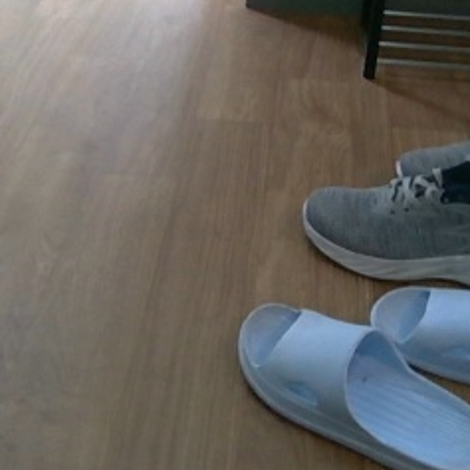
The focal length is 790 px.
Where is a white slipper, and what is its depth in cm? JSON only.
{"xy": [328, 373], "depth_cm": 64.0}
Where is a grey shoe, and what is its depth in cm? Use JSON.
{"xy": [447, 225], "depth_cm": 78.6}
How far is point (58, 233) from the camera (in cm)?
85.0
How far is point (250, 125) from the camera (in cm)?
102.5
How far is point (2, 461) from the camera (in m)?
0.630
